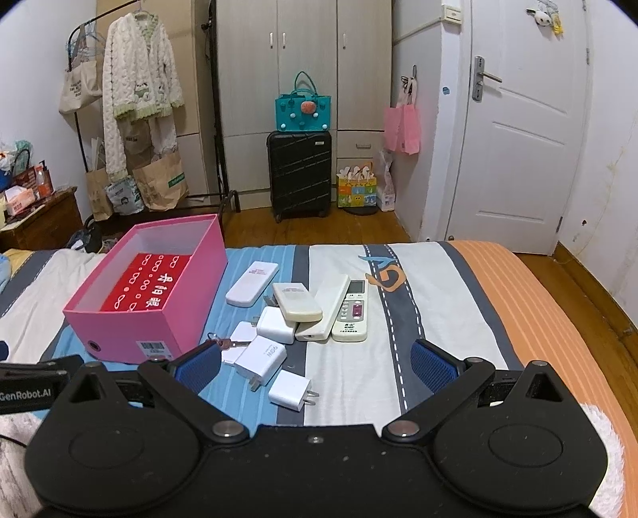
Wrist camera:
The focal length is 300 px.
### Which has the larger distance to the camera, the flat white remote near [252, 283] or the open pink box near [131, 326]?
The farther one is the flat white remote.

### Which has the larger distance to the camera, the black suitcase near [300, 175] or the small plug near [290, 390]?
The farther one is the black suitcase.

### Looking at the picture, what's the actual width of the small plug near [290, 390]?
About 4.7 cm, judging by the image.

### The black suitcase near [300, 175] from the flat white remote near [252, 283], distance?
They're about 124.4 cm apart.

